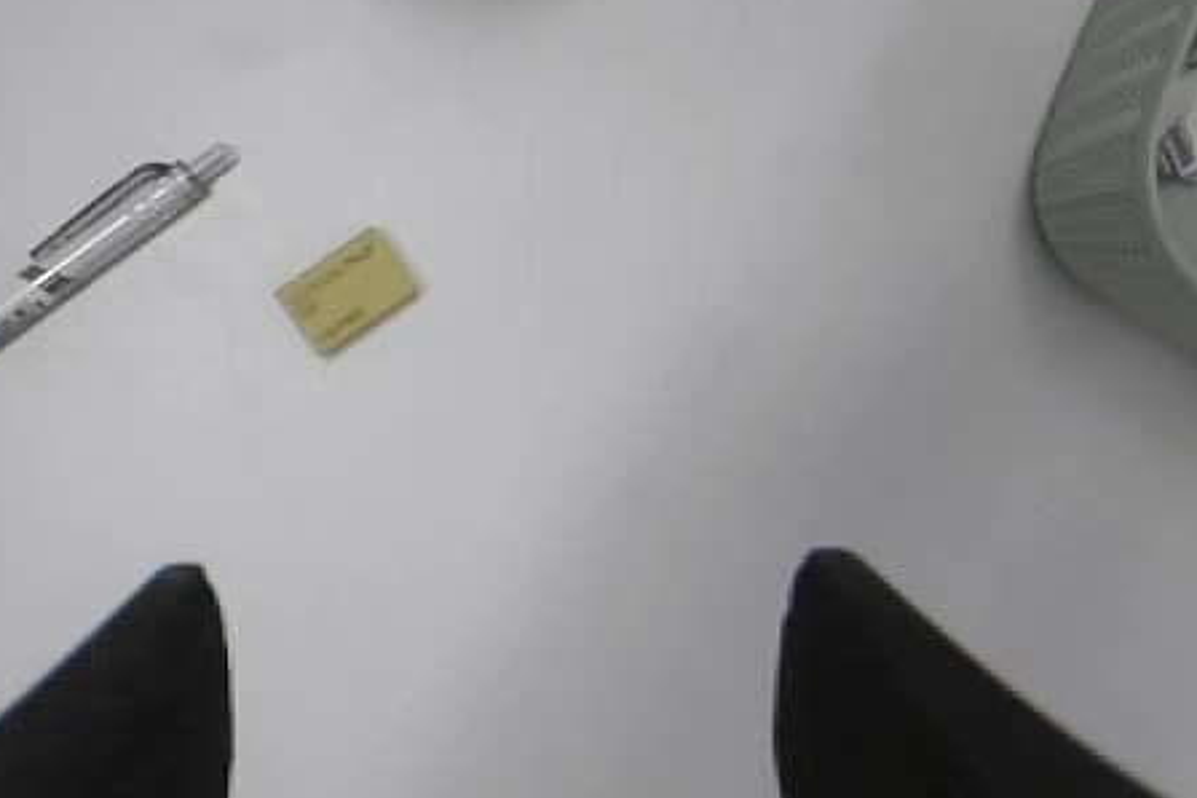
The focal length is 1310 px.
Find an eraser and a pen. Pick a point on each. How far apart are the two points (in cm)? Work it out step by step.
Eraser: at (362, 285), depth: about 34.5 cm
Pen: at (135, 207), depth: about 34.6 cm
Gap in the image plane: about 6.3 cm
Depth gap = 34.6 - 34.5 = 0.1 cm
Total distance = sqrt(gap in the image plane^2 + depth gap^2) = sqrt(6.3^2 + 0.1^2) = 6.3 cm
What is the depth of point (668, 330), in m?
0.359
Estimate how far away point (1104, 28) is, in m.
0.336
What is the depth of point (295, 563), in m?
0.360
